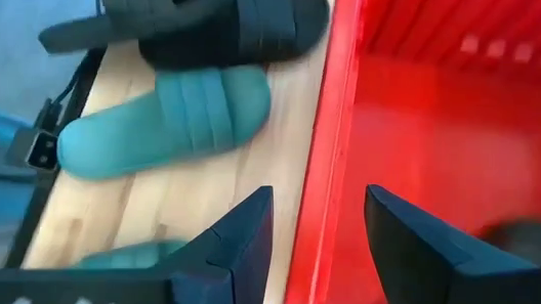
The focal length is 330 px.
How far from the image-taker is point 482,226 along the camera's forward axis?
0.389 meters

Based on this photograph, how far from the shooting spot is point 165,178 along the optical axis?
1.372 ft

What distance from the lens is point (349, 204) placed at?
0.401 metres

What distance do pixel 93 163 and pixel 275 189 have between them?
213 mm

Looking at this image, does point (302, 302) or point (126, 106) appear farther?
point (126, 106)

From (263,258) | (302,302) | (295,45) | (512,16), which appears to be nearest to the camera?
(263,258)

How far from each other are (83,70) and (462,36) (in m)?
0.486

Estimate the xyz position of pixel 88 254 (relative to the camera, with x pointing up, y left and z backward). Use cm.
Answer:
(-11.9, 21.1, -40.2)

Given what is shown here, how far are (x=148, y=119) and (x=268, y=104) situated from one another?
0.474 ft

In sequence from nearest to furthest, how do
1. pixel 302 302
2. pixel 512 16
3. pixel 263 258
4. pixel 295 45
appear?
pixel 263 258 < pixel 302 302 < pixel 512 16 < pixel 295 45

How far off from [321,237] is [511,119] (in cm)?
37.7

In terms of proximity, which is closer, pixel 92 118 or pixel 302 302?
pixel 302 302

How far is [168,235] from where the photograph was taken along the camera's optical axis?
1.321 ft

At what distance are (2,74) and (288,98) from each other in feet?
5.211

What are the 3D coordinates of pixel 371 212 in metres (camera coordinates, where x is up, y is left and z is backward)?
(-0.018, -0.030, -0.097)

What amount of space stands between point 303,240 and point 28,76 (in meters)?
1.701

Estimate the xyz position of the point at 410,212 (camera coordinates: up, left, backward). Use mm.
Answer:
(-15, -35, -82)

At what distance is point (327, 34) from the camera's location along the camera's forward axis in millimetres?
454

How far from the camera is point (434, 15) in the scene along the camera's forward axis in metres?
0.351

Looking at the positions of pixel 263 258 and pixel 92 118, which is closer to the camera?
pixel 263 258

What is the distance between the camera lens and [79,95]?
1.471 ft

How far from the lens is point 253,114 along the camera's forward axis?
40.3 centimetres

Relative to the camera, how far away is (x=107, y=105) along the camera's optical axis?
0.444m
